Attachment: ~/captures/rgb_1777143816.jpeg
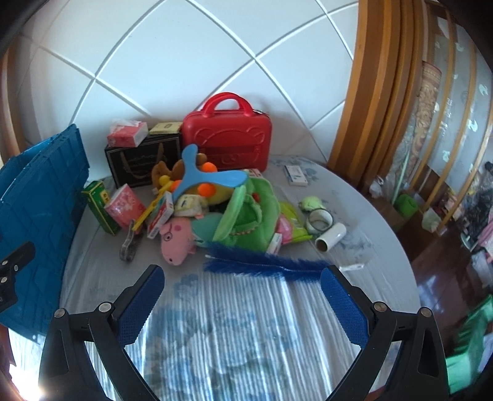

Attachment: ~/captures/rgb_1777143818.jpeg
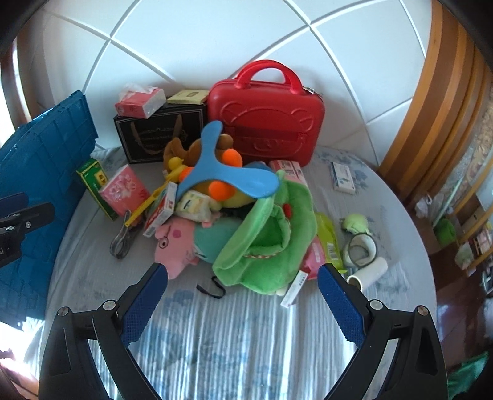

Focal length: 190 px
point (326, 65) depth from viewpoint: 16.3 inches
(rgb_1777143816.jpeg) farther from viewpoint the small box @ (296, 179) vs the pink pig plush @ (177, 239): The small box
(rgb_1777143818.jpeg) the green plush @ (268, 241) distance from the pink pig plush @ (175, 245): 6.5 inches
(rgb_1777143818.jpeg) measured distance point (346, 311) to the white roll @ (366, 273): 13.1 inches
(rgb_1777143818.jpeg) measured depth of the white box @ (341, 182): 20.3 inches
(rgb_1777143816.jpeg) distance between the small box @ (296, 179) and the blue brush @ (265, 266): 15.9 inches
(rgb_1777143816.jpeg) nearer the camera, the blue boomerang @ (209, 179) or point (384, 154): The blue boomerang @ (209, 179)
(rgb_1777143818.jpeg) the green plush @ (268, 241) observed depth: 12.8 inches
